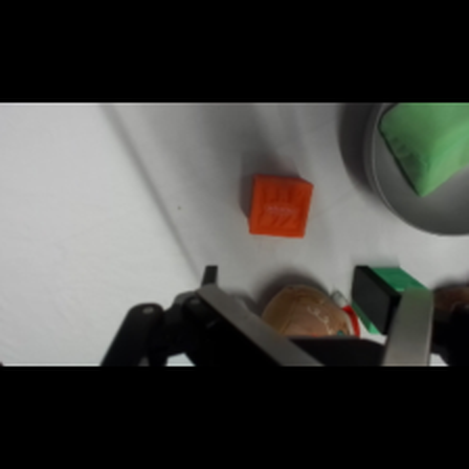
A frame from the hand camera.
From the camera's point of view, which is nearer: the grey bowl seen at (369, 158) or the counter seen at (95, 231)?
the grey bowl

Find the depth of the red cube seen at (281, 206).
about 247 millimetres

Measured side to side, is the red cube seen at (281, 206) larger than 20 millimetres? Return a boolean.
true

